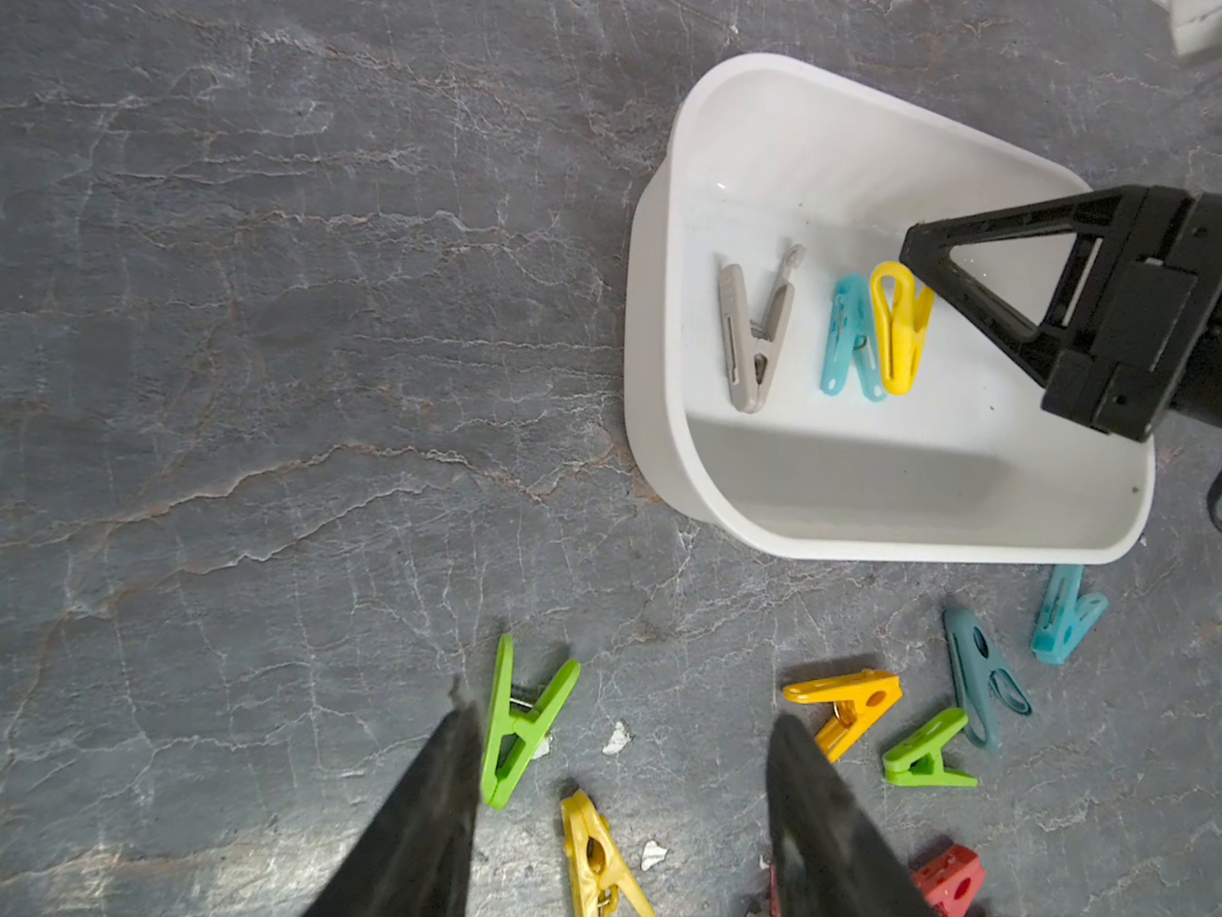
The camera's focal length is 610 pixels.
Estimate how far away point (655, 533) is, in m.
0.241
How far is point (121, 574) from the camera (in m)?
0.175
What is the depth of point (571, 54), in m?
0.258
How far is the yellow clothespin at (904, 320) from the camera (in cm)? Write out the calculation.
True size ≈ 5.2 cm
Edges: (899, 263), (911, 387)
Apparent size = √((911 − 899)² + (387 − 263)²) = 125 px
Depth = focal length × true size / apparent size = 610 × 5.2 / 125 = 25.4 cm
